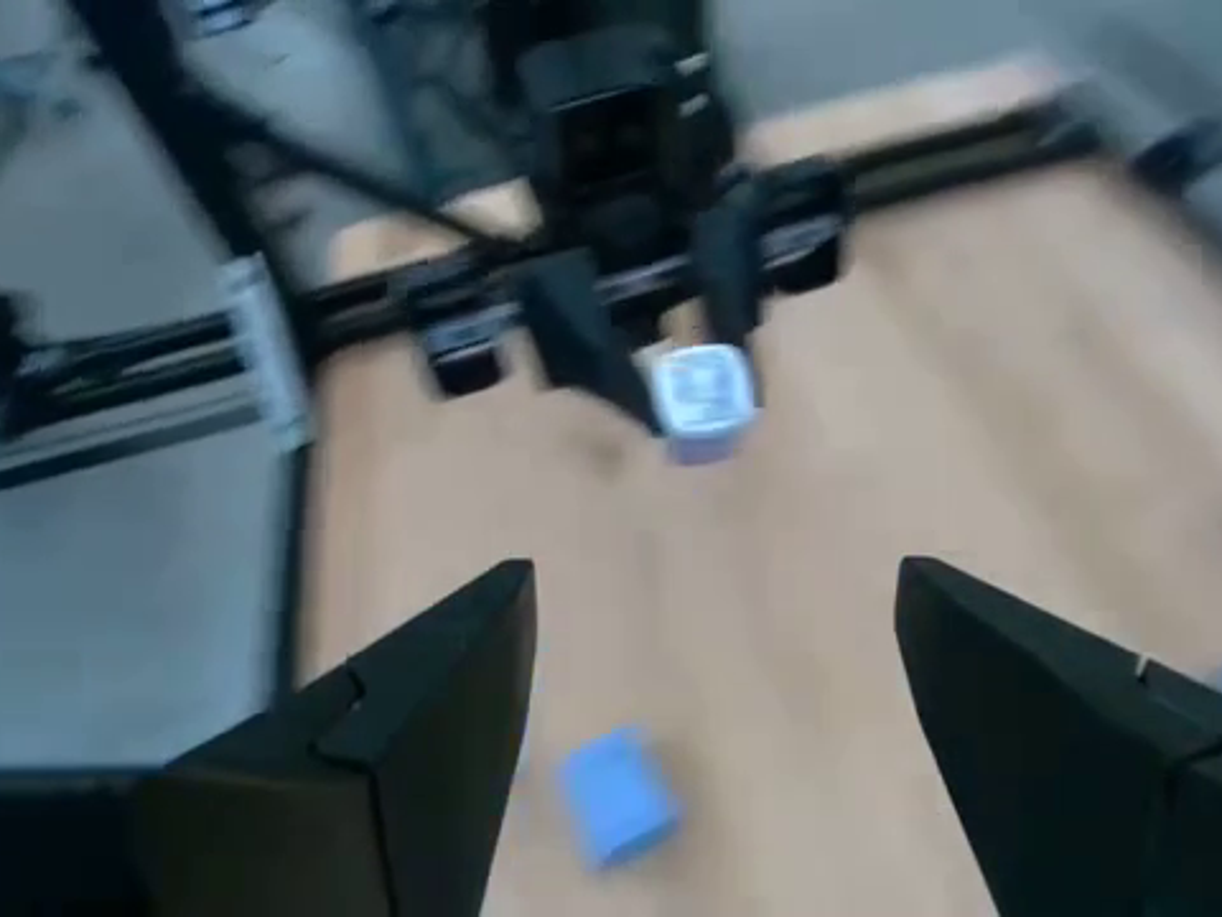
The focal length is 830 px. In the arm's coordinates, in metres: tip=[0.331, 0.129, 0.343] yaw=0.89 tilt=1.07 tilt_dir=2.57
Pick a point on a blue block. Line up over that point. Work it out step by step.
Blue block: at (619, 801)
Going straight down, the gripper lands: below the image
Offset right in the image ≈ -0.088 m
Offset up in the image ≈ 0.079 m
Image right, in the arm's axes = (cos(yaw), sin(yaw)) = (cos(0.89), sin(0.89)) = (0.629, 0.777)
Image up, in the arm's axes = (-sin(yaw), cos(yaw)) = (-0.777, 0.629)
Move = offset right * image right + offset up * image up = -0.088 * (0.629, 0.777) + 0.079 * (-0.777, 0.629) = (-0.117, -0.019) m
Goal = tip + move = (0.331, 0.129) + (-0.117, -0.019) = (0.214, 0.110) m
Length of the move = sqrt((-0.117)^2 + (-0.019)^2) = 0.119 m
Already lined up (within 0.02 m)? 0.119 >= 0.02, so no
